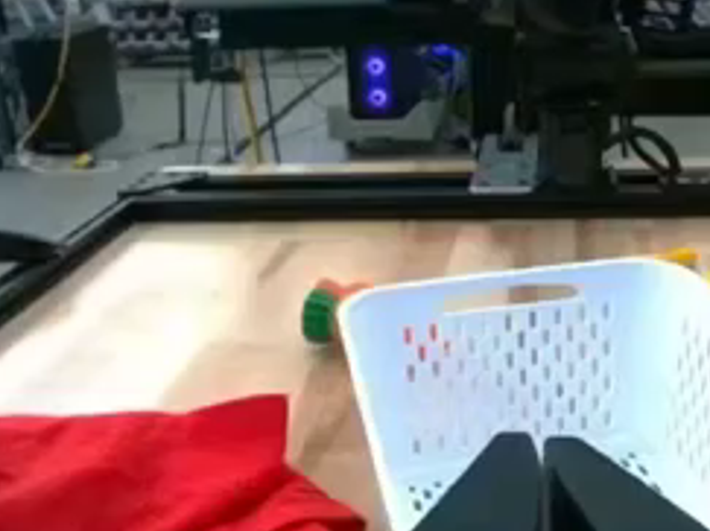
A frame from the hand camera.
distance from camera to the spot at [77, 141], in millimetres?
3779 millimetres, roughly.

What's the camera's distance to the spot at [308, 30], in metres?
1.026 metres from the camera.

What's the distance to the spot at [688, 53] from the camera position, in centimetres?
About 91.2 centimetres from the camera.

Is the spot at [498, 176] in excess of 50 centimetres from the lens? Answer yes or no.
yes

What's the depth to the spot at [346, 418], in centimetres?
Approximately 49.4 centimetres.

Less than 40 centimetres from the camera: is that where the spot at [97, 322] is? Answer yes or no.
no

